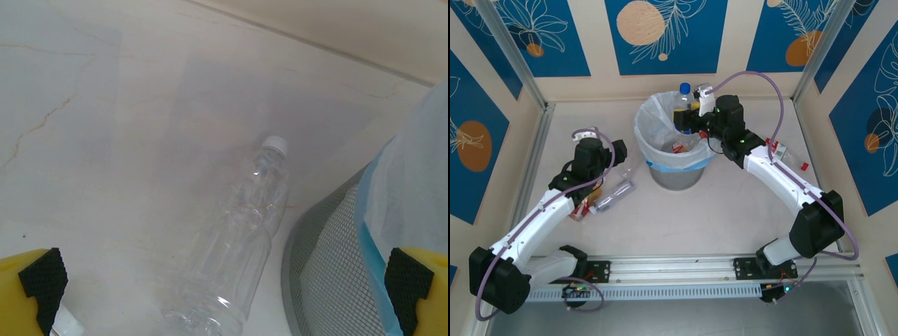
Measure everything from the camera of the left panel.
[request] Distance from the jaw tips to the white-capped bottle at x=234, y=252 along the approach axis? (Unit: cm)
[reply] 16.6
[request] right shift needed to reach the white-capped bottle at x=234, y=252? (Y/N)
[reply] Y
